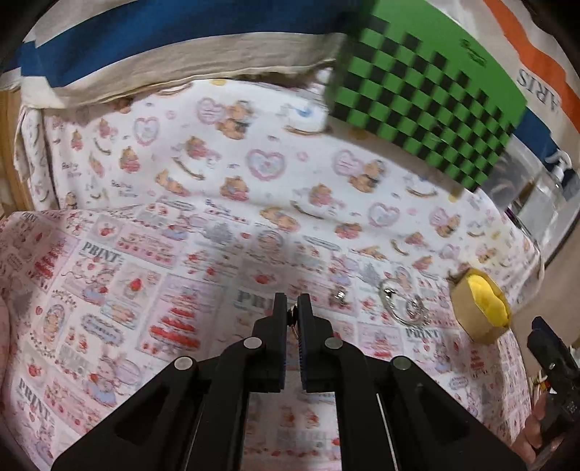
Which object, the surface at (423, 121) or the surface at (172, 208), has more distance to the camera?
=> The surface at (172, 208).
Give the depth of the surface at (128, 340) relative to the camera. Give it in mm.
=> 118 mm.
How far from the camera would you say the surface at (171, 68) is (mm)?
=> 126 mm.
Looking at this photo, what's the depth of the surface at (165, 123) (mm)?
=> 166 mm.
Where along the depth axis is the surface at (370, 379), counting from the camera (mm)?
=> 54 mm.
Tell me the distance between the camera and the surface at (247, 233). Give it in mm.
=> 231 mm.
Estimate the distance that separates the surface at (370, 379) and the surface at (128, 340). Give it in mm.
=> 157 mm.
